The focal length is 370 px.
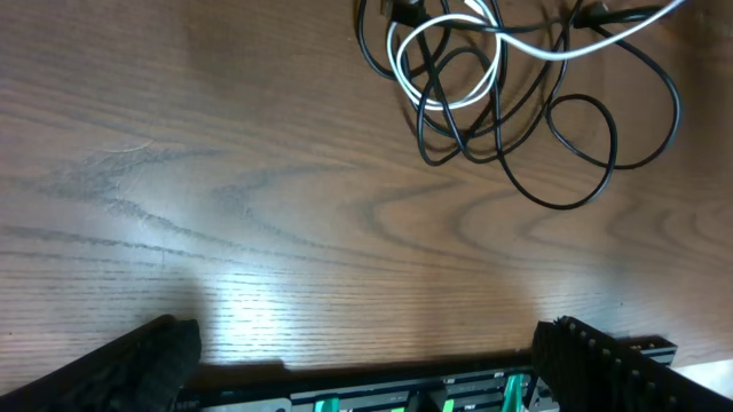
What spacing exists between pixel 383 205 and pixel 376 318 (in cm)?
11.7

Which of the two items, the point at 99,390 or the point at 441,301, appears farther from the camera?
the point at 441,301

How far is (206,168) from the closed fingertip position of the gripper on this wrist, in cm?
22.4

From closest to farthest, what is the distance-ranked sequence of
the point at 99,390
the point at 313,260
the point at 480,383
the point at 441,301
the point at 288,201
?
the point at 99,390, the point at 288,201, the point at 313,260, the point at 441,301, the point at 480,383

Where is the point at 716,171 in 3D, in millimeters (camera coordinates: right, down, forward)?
(488, -51, 517)

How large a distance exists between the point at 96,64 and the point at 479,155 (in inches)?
12.22

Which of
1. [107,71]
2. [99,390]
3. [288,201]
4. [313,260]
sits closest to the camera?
[99,390]

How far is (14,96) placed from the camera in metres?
0.224

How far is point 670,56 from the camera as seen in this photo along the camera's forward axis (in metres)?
0.422

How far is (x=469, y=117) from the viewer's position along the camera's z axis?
34.6 centimetres

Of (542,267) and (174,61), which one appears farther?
(542,267)

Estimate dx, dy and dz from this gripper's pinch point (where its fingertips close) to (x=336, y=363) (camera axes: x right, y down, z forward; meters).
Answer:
(-0.031, 0.120, 0.270)

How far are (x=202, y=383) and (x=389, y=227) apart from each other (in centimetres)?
21.4

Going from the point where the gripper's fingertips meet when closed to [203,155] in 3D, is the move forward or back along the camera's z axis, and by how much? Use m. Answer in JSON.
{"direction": "forward", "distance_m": 0.176}

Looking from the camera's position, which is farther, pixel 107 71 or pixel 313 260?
pixel 313 260

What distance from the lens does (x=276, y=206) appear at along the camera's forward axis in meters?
0.301

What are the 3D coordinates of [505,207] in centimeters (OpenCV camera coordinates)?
(14.4, 0.1, 39.2)

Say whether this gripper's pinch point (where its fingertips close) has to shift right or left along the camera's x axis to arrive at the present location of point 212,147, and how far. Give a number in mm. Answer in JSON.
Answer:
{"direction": "left", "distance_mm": 114}

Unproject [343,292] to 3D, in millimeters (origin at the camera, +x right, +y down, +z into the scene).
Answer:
(-24, 79, 346)

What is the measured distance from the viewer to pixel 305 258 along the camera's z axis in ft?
1.060

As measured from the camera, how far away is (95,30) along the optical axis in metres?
0.229

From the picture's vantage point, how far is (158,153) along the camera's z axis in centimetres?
26.0

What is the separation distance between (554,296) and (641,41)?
0.305 m

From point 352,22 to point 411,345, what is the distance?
315mm

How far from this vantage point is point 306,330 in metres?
0.342

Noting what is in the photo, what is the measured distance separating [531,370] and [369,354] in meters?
0.217

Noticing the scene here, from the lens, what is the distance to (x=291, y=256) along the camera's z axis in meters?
0.318
